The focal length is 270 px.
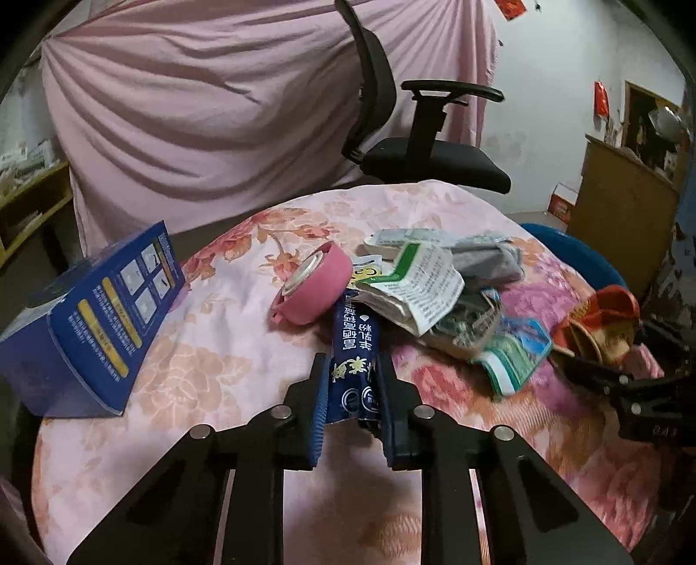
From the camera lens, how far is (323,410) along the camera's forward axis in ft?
0.296

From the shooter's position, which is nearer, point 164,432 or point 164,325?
point 164,432

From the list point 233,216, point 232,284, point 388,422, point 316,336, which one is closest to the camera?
point 388,422

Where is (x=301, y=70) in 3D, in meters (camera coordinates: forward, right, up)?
(0.689, -0.170, 0.788)

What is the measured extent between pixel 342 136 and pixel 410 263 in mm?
936

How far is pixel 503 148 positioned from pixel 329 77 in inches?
44.54

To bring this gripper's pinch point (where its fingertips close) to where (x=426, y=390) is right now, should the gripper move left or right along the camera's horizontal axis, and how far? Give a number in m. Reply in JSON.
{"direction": "right", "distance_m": 0.041}

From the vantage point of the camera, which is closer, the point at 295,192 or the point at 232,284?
the point at 232,284

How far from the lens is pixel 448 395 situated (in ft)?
0.414

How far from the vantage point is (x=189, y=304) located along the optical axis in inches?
7.51

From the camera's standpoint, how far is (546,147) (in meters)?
1.338

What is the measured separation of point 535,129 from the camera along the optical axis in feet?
3.977

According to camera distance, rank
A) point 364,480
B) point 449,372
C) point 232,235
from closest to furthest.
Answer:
1. point 364,480
2. point 449,372
3. point 232,235

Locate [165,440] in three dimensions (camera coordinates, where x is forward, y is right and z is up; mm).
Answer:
(102, -100, -81)

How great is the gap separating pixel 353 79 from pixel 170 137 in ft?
2.266

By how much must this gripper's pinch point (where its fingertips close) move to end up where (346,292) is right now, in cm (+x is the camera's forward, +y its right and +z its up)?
(1.9, -0.1, 3.5)

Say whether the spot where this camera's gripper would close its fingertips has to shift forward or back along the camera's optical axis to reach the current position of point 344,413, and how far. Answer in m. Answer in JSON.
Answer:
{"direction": "back", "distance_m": 0.032}

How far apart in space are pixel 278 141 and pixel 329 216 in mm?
754

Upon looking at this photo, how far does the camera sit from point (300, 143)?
864 mm

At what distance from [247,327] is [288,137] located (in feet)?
2.956

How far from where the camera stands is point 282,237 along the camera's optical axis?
0.251 m

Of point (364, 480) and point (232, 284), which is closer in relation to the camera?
point (364, 480)

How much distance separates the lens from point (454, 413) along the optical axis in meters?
0.118

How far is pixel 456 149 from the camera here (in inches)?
28.43

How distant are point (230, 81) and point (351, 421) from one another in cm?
100.6

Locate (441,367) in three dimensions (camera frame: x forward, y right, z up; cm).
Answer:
(13.9, 5.1, -4.2)

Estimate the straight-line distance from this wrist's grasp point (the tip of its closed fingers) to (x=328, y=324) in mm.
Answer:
42
